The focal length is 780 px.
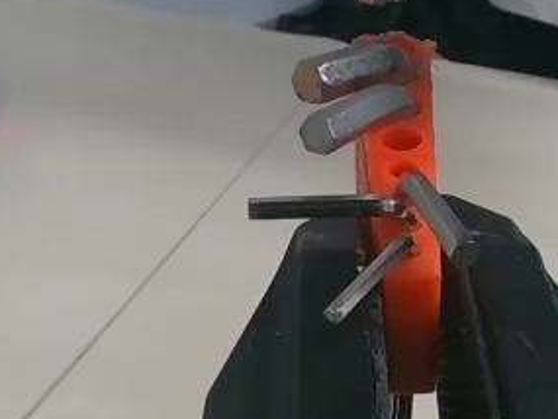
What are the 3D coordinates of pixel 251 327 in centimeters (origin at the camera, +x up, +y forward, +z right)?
(-1.1, 7.4, -0.2)

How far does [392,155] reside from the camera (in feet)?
0.307

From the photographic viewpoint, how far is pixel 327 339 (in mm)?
68

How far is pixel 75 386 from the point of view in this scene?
0.305 m

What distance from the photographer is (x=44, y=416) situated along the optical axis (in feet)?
0.954

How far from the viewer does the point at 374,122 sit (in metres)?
0.094

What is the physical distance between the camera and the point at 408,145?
0.099 m

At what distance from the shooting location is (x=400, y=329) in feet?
0.263

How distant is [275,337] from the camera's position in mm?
70

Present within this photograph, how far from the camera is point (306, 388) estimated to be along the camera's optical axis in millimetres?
64
